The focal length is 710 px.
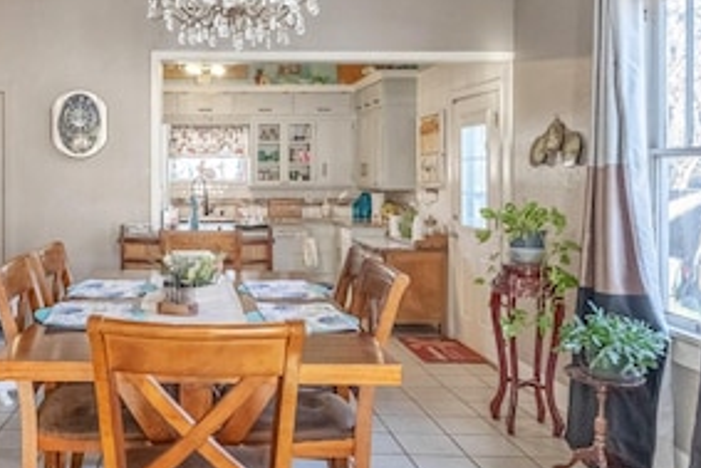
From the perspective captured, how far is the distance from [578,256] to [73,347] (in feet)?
9.30

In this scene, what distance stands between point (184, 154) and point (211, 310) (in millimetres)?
5802

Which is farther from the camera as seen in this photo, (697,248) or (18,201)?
(18,201)

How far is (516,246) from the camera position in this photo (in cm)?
387

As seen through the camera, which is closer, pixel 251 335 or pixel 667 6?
pixel 251 335

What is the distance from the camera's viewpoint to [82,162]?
430 cm

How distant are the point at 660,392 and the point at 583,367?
326mm

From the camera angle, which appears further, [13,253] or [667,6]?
[13,253]

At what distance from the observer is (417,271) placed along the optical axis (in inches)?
229

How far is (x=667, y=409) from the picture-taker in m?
3.28

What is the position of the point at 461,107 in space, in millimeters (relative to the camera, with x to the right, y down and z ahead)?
(791, -969, 5497)

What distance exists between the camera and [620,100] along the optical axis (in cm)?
335

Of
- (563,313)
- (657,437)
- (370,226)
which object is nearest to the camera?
(657,437)

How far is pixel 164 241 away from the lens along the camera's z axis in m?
3.77

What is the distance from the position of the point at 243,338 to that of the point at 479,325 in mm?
3936

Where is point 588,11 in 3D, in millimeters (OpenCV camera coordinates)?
(1181, -1160, 3820)

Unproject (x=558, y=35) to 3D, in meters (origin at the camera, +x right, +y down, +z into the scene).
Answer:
(1.11, -1.12, 4.11)

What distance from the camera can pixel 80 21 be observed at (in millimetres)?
4185

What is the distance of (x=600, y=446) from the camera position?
325cm

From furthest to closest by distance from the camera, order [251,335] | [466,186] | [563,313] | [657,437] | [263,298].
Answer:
[466,186]
[563,313]
[657,437]
[263,298]
[251,335]

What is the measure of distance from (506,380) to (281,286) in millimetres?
1586

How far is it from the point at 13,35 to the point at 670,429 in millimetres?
4038

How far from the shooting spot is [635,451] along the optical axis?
3.36m
